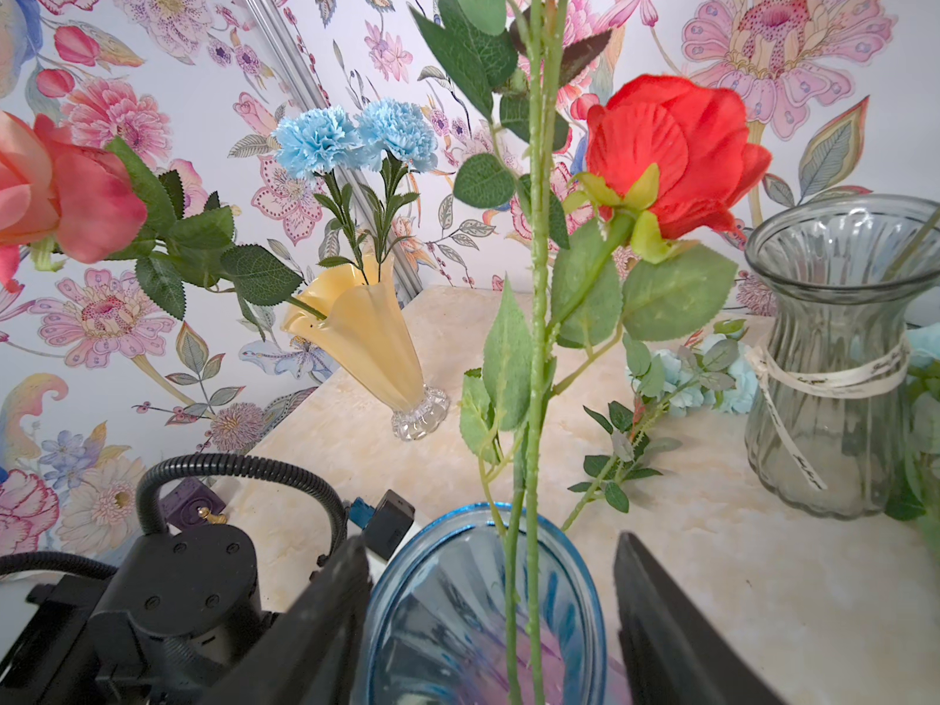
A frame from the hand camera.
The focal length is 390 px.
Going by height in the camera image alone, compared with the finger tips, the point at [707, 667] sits lower.
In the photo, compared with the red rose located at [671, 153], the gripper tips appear lower.
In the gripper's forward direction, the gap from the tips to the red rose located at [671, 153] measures 11.2 cm.
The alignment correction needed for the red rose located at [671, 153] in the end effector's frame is 7.2 cm right and 7.9 cm up.
